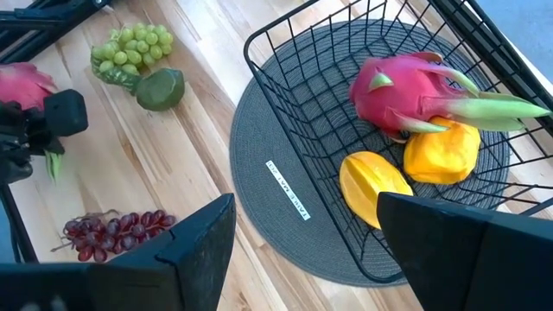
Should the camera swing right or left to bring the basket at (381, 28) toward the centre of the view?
right

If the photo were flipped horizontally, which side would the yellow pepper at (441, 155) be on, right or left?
left

